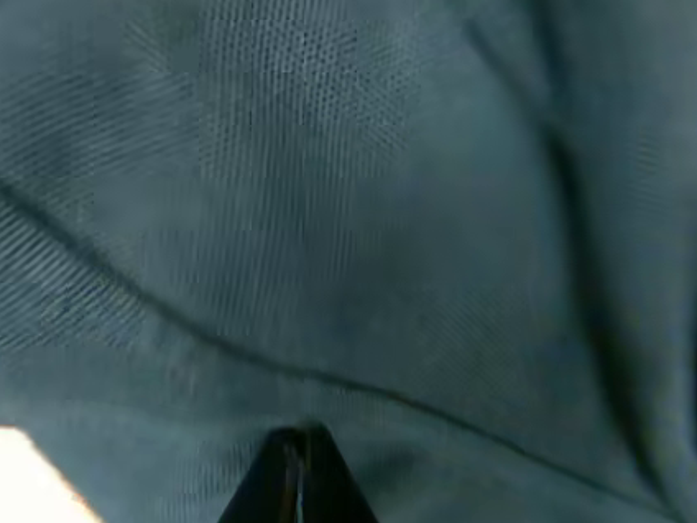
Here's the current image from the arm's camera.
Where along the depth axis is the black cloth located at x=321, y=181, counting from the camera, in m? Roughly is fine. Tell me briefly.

0.10 metres from the camera.

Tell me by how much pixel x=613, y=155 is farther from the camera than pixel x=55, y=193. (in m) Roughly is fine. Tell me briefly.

0.02 metres behind.

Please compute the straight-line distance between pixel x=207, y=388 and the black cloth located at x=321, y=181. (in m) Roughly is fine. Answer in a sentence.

It's about 0.05 metres.

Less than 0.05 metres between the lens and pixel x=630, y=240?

No

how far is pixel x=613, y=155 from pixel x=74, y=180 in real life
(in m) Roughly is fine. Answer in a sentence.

I get 0.10 metres.

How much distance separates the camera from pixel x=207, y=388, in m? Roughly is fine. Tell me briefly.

Depth: 0.11 metres.

